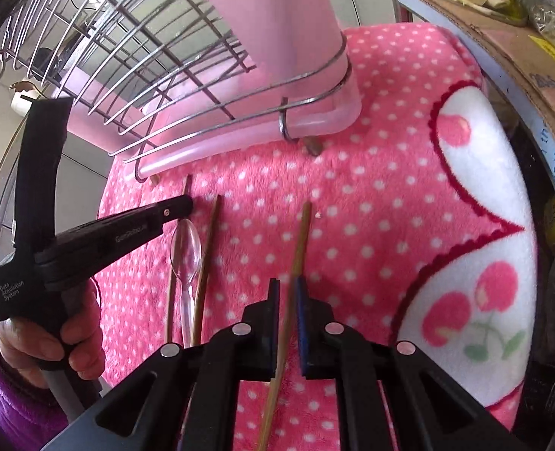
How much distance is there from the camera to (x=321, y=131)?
0.450 feet

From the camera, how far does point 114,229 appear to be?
0.098 metres

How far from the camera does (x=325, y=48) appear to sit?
97 mm

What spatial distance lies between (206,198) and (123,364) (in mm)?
220

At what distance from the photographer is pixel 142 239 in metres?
0.118

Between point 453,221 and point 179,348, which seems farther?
point 453,221

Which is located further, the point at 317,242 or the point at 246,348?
the point at 317,242

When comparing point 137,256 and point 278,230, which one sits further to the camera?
point 137,256

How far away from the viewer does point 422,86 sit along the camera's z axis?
0.138 metres

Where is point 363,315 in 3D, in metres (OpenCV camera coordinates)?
(0.049, 0.052, 0.120)

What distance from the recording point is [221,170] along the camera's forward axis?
0.200 metres

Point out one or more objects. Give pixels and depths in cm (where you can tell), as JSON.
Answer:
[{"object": "cardboard box", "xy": [512, 50]}, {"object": "clear plastic spoon", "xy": [185, 254]}, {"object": "pink polka-dot fleece blanket", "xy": [361, 216], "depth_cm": 13.7}]

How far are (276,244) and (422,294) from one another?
0.098 m

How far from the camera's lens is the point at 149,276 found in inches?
8.02

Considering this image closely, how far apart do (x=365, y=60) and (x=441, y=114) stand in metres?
0.093

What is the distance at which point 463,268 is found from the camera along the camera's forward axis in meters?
0.099

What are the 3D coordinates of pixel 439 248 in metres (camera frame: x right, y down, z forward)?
(0.092, 0.014, 0.110)

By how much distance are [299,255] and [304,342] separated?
7.5 cm
